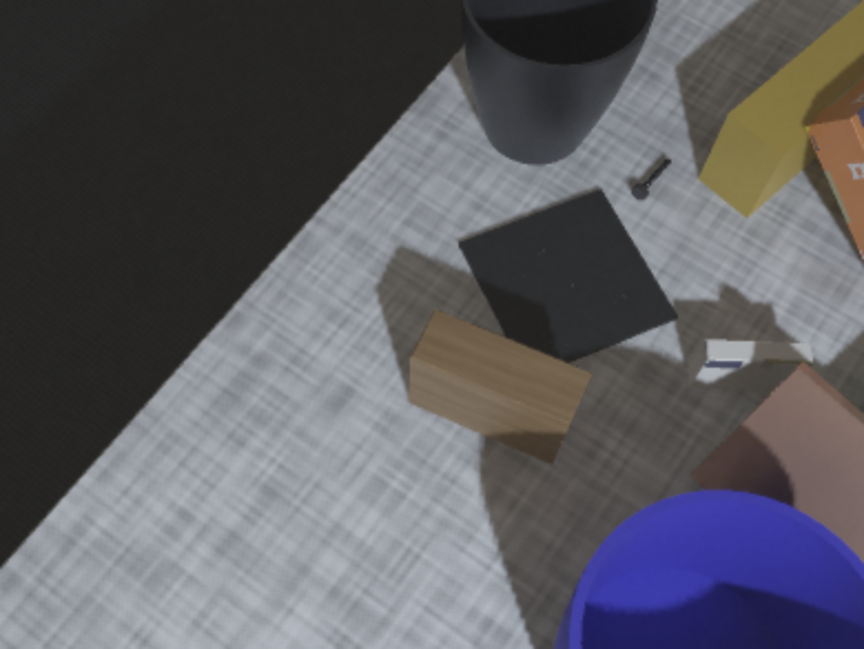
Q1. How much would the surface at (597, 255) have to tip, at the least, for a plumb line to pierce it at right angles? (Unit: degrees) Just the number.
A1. 0

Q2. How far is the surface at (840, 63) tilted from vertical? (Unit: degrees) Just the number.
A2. 90

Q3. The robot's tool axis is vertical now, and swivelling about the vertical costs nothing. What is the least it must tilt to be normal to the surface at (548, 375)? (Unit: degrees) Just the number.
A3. 0

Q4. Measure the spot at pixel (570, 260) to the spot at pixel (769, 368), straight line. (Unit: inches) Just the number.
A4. 5

